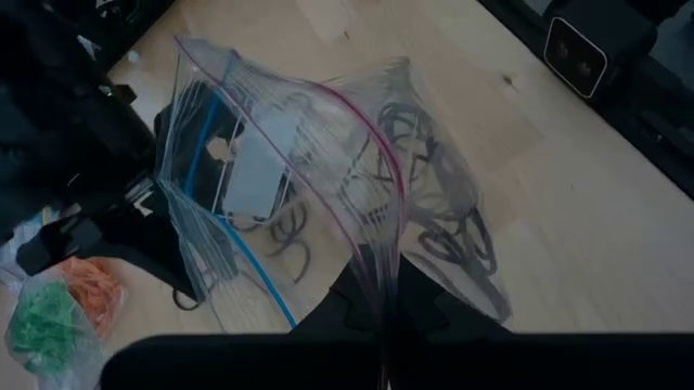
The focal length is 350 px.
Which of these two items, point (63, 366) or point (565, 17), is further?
point (63, 366)

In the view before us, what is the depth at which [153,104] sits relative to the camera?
17.20 inches

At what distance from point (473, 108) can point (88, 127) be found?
0.803ft

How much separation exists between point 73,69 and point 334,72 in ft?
0.635

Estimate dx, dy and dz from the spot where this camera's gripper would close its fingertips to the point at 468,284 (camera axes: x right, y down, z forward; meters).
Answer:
(0.068, 0.037, 0.119)

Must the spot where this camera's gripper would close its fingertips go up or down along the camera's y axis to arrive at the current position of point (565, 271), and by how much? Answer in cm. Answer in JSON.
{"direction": "down", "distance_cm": 2.5}

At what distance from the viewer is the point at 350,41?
1.048ft

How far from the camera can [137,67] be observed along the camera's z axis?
0.474m

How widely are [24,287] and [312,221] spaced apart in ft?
1.131

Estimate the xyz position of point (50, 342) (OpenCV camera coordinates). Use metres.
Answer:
(-0.316, 0.153, 0.367)

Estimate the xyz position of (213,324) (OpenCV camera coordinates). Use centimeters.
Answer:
(-12.4, 11.4, 31.6)

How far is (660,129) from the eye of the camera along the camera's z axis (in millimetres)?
203

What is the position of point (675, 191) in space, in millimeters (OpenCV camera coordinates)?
(182, -4, 194)

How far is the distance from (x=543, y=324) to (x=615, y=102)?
141 mm

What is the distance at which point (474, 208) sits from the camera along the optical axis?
0.781 feet

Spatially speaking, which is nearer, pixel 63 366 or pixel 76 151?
pixel 76 151

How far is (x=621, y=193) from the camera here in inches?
8.04

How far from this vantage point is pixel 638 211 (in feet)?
0.653

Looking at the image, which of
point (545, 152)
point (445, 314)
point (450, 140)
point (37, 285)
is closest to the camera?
point (445, 314)

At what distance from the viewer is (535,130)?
0.233 meters

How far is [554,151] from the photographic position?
22.5 centimetres

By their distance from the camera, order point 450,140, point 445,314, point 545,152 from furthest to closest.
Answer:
point 450,140, point 545,152, point 445,314

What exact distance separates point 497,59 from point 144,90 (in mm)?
426

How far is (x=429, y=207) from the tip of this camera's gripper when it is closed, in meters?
0.148

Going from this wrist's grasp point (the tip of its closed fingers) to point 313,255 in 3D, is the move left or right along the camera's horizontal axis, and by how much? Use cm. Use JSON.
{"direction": "left", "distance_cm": 3.9}

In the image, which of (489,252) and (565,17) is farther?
(489,252)

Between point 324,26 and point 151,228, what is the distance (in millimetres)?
239
